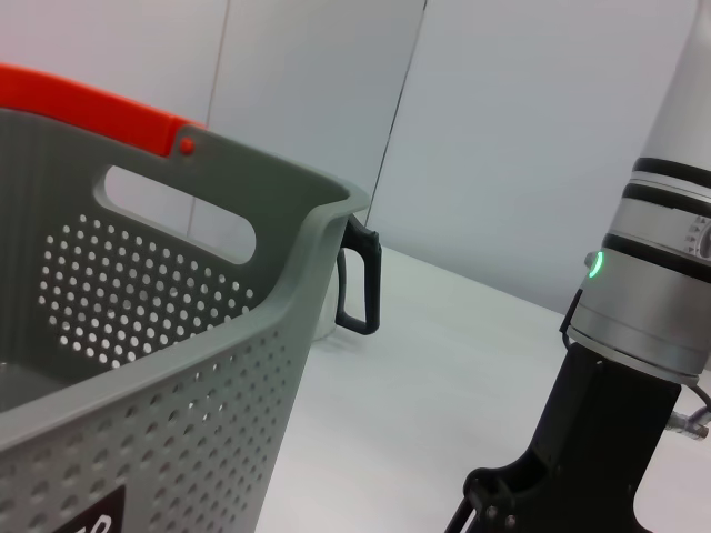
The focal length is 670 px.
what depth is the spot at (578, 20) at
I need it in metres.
0.803 m.

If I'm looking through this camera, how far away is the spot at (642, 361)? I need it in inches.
11.4 in.

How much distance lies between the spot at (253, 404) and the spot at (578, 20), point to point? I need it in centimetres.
70.3 cm.

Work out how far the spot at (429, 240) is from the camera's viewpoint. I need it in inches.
36.6 in.

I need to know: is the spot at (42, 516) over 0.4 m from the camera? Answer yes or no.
No.

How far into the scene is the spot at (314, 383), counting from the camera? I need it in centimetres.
52.3 cm.

